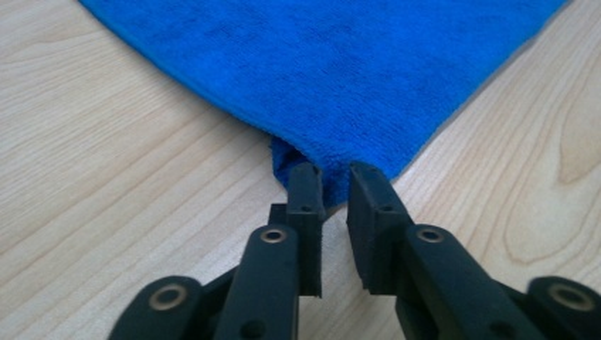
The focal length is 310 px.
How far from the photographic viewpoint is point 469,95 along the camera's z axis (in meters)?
0.138

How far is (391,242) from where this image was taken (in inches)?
2.90

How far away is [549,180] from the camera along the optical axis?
0.125 m

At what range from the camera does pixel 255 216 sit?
0.119 m

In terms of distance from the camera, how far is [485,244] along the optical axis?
0.113 metres

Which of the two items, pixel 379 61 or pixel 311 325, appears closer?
pixel 311 325

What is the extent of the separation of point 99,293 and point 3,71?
134mm

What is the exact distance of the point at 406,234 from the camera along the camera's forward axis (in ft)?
0.230

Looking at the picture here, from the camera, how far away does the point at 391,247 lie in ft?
0.243

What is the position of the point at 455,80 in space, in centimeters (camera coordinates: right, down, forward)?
(6.9, -4.0, 13.6)

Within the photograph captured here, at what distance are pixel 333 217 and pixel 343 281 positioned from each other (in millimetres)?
24

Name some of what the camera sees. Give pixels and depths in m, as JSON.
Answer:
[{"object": "cloth", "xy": [340, 78], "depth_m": 0.137}]

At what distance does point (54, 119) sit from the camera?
0.466 ft

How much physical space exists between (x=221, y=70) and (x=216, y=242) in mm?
84

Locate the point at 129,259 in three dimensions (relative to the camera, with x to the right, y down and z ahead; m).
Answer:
(-0.063, 0.033, 0.112)

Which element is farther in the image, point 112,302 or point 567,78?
point 567,78

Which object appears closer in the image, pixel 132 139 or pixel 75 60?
pixel 132 139

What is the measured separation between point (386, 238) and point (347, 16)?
136 millimetres
